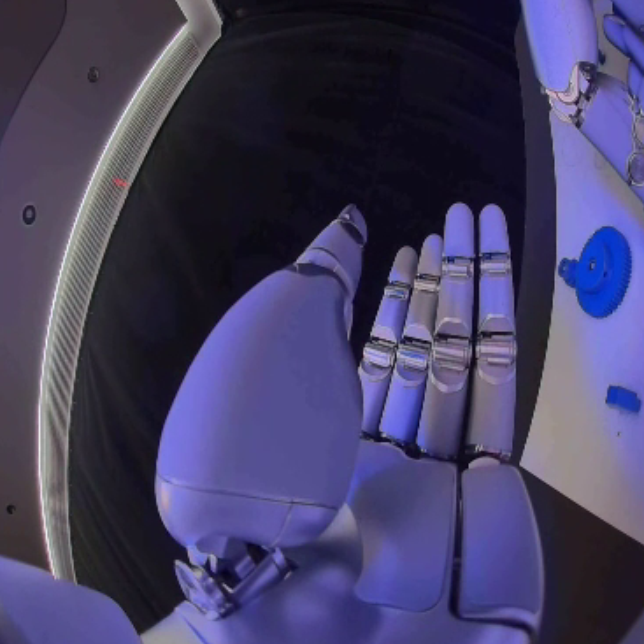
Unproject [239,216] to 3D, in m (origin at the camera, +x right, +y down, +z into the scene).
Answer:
(-0.251, -0.251, 0.673)

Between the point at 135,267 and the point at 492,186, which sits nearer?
the point at 492,186

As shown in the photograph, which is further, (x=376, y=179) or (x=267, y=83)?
(x=267, y=83)

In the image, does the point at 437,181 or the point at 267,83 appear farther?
the point at 267,83

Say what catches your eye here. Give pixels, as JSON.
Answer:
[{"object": "blue gear", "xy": [602, 269]}]

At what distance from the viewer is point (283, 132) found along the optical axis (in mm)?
683

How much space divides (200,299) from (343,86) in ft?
2.392

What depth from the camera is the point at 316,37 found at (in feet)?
2.439

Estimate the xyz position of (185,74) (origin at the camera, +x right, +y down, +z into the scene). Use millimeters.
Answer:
(-796, -1100, 935)

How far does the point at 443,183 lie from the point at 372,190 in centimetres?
19.0

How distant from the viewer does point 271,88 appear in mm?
742

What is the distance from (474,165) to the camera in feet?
1.708

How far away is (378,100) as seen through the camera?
2.026 feet

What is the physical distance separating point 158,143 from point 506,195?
1.444 meters

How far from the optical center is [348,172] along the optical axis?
0.604 m

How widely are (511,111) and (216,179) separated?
1029 millimetres

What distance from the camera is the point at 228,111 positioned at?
781 millimetres

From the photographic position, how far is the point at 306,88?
0.696 m
